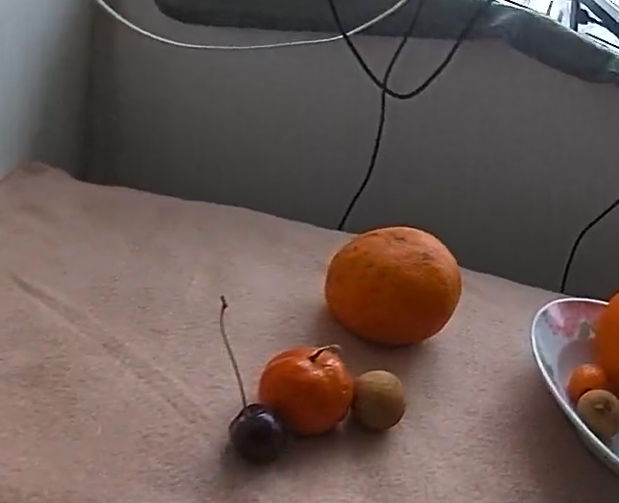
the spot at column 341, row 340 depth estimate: 314mm.
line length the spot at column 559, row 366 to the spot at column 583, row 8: 739mm.
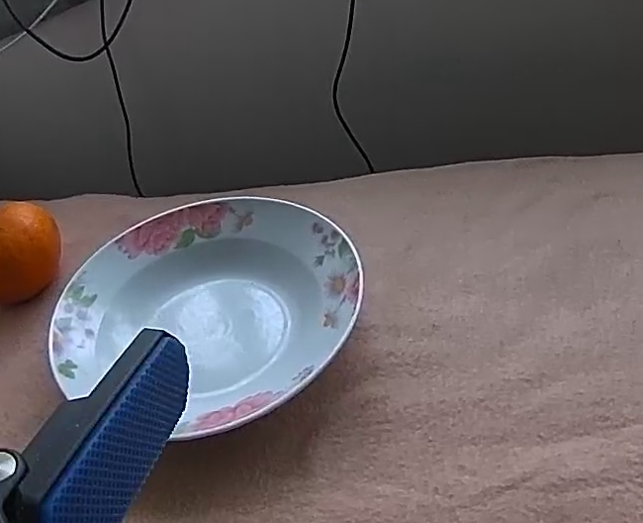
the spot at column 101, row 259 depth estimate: 363mm.
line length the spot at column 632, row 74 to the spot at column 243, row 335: 436mm.
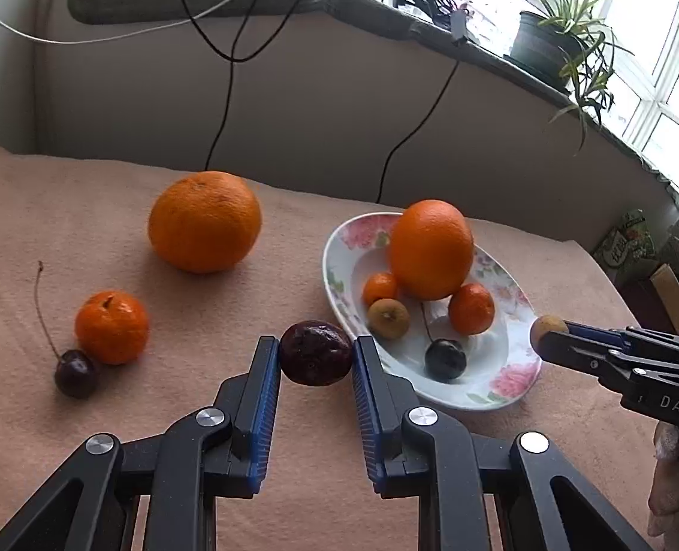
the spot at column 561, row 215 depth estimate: 669mm.
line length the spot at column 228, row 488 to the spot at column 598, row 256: 1009mm.
